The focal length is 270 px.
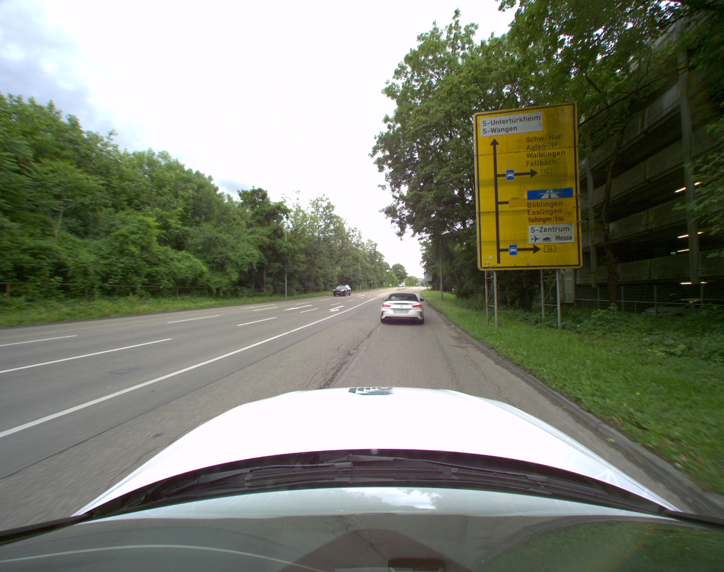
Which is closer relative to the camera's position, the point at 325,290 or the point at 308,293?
the point at 308,293

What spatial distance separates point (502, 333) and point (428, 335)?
213 centimetres

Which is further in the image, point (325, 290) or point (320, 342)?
point (325, 290)

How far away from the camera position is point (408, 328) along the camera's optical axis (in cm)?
1005

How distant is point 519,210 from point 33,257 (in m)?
19.6

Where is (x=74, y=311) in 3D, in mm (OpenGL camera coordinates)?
(-12612, -1163, -11661)

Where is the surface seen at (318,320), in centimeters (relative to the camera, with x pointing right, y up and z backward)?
(-226, -165, -1248)

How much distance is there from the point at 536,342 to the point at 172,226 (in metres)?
23.9

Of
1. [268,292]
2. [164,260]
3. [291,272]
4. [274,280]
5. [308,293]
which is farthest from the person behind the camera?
[308,293]

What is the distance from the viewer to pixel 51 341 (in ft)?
24.1

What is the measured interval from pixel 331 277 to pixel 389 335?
41844mm

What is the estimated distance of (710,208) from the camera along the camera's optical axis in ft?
15.0

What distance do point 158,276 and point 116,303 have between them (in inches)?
118

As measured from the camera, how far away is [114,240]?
14.4 metres

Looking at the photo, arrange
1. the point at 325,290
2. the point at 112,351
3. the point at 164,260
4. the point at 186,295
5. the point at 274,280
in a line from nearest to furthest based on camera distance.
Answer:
the point at 112,351 → the point at 164,260 → the point at 186,295 → the point at 274,280 → the point at 325,290

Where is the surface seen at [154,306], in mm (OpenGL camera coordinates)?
(-12147, -1263, -15436)

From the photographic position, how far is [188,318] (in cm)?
1304

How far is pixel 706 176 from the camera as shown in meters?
4.77

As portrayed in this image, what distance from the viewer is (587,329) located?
8652 mm

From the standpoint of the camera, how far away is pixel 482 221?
30.9 ft

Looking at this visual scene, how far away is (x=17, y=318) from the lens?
389 inches

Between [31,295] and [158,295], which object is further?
[158,295]

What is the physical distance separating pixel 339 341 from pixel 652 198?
25.2 meters
